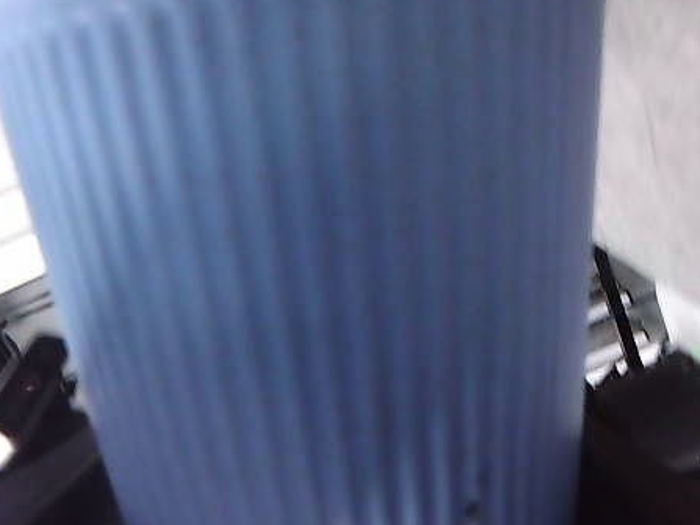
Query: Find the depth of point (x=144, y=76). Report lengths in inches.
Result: 2.5
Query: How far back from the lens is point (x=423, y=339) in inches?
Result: 2.9
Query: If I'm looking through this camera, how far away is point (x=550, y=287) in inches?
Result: 3.2
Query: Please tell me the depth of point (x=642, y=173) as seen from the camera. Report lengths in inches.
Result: 15.2
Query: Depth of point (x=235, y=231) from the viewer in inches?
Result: 2.7
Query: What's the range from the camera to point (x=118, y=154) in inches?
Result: 2.7
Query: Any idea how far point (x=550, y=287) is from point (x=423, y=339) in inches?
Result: 0.7
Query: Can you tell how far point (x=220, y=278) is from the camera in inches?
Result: 2.8
